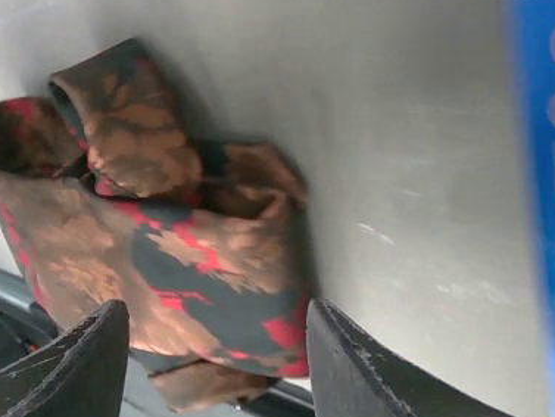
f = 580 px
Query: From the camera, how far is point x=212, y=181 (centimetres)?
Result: 19
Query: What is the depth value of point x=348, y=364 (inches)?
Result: 4
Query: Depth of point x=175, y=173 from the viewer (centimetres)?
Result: 18
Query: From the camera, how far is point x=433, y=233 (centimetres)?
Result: 16
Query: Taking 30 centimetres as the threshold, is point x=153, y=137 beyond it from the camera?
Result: no
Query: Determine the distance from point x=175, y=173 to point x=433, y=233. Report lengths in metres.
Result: 0.08
